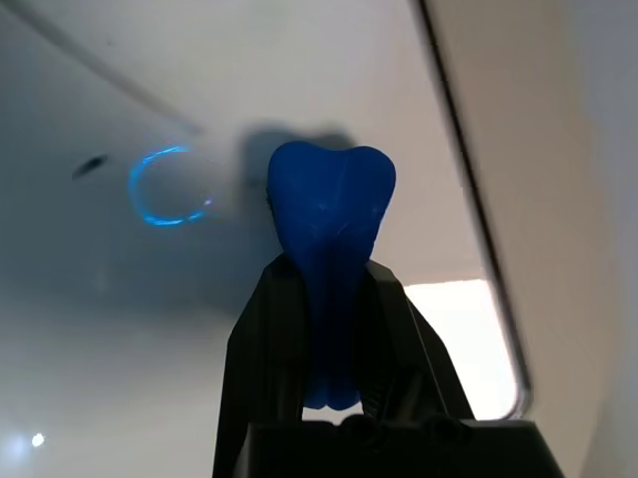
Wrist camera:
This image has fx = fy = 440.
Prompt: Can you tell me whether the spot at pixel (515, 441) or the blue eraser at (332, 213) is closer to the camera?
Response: spot at pixel (515, 441)

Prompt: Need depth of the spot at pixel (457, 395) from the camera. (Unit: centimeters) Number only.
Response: 8.4

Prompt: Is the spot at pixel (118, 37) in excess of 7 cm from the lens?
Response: yes

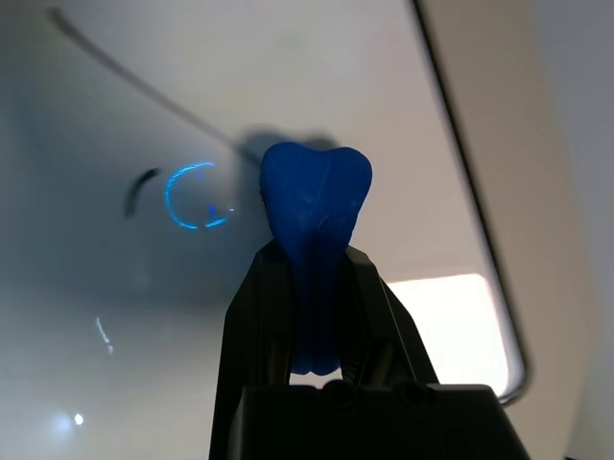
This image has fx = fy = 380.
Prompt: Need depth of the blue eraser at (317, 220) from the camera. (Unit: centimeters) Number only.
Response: 12.1

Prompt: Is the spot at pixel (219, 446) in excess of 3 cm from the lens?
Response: yes

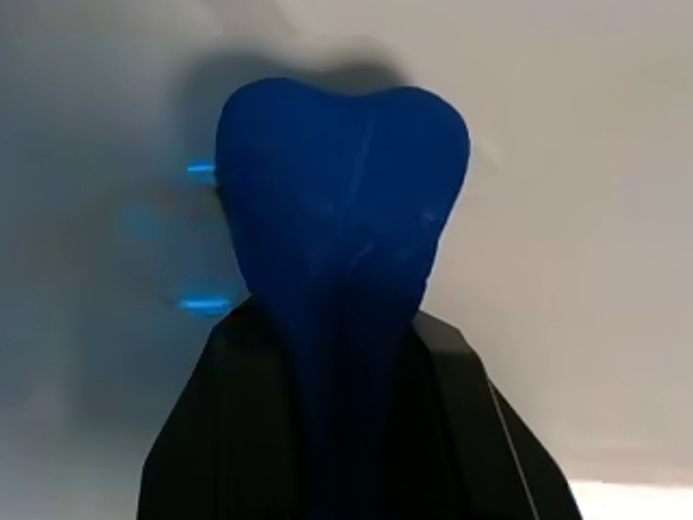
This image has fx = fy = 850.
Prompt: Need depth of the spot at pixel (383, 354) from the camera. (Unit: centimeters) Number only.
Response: 12.1

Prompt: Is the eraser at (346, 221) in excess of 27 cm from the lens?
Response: no

